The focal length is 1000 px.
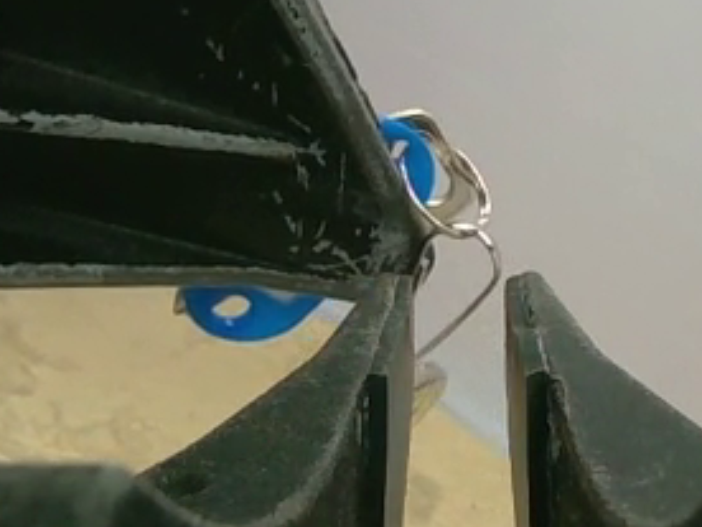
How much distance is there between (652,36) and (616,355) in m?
0.246

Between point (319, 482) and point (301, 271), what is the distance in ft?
0.266

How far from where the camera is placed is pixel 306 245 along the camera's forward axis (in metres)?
0.152

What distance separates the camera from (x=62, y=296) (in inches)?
30.91

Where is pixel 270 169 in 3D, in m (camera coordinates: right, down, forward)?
(-0.011, -0.013, 0.142)

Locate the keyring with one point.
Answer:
[456,187]

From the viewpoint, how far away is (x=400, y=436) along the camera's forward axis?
0.119m

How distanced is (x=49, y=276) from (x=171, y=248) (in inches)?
0.71

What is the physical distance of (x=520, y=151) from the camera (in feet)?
2.568

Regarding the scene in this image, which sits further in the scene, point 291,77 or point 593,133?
point 593,133

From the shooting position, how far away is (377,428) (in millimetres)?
99

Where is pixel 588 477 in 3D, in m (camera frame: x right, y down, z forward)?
(0.017, 0.016, 0.073)

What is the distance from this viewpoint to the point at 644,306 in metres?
0.747

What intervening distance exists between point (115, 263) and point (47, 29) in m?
0.033

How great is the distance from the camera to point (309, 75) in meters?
0.133

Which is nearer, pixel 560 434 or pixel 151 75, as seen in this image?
pixel 560 434

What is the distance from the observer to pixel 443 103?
814mm
